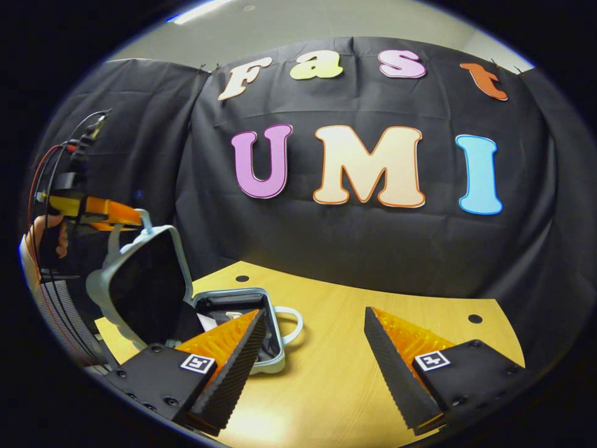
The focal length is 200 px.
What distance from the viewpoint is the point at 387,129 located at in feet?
1.840

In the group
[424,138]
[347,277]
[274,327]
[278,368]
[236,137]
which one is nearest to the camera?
[278,368]

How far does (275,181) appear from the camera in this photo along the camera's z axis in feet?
2.352

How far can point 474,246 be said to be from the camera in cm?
44.7

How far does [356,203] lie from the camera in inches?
24.19

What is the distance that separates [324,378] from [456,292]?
21.93 inches

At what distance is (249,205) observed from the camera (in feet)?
2.615

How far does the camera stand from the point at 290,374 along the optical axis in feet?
1.007

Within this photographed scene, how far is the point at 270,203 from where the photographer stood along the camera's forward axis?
0.753m

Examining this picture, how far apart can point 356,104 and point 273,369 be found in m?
0.945

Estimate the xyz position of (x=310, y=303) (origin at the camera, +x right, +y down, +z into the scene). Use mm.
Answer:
(35, 290, 591)

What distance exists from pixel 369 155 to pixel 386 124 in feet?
0.520

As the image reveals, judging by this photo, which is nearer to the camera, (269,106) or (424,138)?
(424,138)

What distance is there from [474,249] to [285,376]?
685mm

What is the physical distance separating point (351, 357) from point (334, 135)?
76.6cm

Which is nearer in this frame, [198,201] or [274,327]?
[274,327]

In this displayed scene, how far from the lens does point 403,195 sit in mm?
547

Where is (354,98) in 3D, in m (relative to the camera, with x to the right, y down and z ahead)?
(0.202, -0.565, 0.606)

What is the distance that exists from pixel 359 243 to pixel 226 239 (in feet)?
2.032

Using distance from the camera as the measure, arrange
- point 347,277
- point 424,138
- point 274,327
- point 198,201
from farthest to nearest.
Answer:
point 198,201, point 347,277, point 424,138, point 274,327

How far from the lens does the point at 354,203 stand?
0.619 m

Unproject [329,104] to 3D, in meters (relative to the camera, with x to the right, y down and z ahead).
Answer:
(0.110, -0.539, 0.642)

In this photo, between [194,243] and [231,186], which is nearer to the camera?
[231,186]
